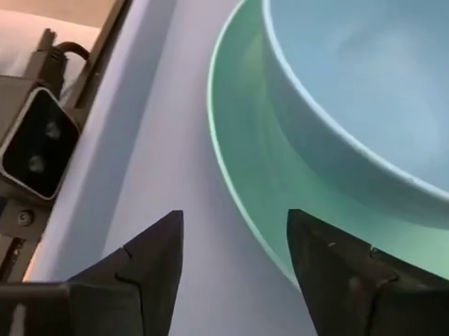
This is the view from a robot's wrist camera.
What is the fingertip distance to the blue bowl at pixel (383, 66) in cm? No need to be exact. Around 13 cm
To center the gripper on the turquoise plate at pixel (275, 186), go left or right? Right
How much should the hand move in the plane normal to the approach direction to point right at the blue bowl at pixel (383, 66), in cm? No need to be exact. Right: 9 cm, then up: 5 cm
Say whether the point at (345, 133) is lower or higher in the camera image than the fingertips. Higher
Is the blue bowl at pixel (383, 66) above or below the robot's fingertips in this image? Above
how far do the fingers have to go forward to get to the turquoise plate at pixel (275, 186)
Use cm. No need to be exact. Around 5 cm
